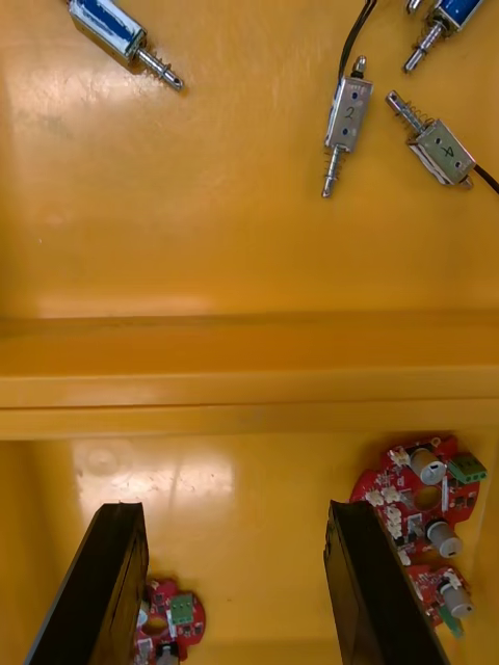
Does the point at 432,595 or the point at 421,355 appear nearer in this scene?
the point at 421,355

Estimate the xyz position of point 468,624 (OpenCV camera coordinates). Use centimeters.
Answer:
(16.8, 22.3, 29.7)

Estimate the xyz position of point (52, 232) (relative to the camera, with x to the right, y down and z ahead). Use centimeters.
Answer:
(-9.9, -4.8, 21.5)

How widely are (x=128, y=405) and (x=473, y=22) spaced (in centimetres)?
23.1

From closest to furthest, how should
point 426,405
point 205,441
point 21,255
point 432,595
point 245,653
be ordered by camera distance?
1. point 426,405
2. point 21,255
3. point 205,441
4. point 432,595
5. point 245,653

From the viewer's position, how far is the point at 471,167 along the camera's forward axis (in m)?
0.190

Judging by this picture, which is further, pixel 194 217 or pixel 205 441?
pixel 205 441

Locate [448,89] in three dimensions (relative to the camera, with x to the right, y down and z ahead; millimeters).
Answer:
(99, -111, 192)

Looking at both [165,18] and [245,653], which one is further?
[245,653]

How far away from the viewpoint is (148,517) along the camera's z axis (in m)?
0.274

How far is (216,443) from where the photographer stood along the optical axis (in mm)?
255

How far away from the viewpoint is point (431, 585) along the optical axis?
278 mm

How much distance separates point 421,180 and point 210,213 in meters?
0.109

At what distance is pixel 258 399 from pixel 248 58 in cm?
15.7

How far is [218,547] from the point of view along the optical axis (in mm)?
282

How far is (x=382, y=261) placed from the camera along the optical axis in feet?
0.723

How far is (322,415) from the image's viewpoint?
177 millimetres

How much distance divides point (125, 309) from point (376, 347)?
0.444 feet

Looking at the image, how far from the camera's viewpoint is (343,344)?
0.635ft

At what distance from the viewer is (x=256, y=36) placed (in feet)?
0.612

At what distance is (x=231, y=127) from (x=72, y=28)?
0.276 ft

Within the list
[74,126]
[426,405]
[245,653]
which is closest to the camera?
[426,405]

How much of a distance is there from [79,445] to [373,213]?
22.1 cm
